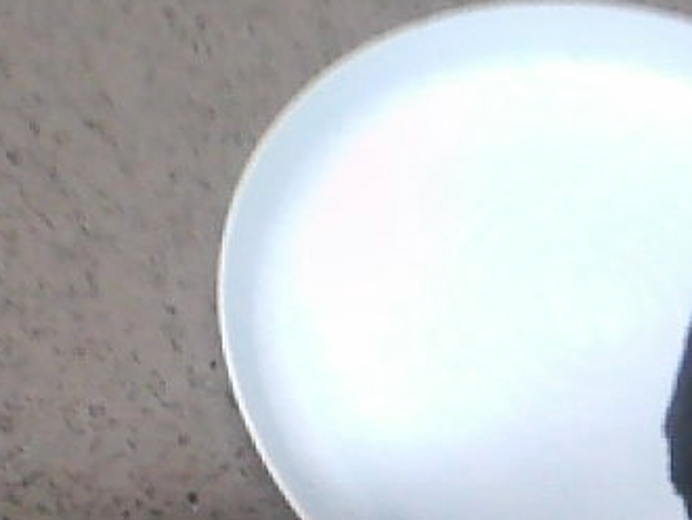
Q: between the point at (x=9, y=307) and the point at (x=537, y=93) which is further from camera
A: That's the point at (x=537, y=93).
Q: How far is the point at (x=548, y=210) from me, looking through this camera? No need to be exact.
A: The camera is 281 mm from the point at (x=548, y=210).
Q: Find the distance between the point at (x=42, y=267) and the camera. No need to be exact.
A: Approximately 268 mm.
